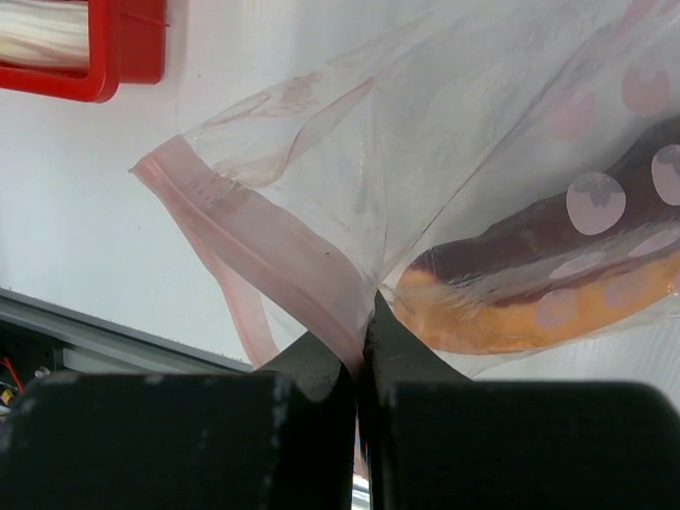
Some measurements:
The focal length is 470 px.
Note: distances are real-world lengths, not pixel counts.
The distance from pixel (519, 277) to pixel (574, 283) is 3.7 centimetres.
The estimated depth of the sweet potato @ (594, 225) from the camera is 30.3 centimetres.
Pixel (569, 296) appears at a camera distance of 31.1 centimetres.
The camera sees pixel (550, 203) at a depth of 31.2 centimetres.
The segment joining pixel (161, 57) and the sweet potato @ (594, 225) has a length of 33.7 centimetres.
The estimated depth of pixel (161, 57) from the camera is 34.4 centimetres.
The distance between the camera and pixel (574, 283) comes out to 30.8 centimetres.
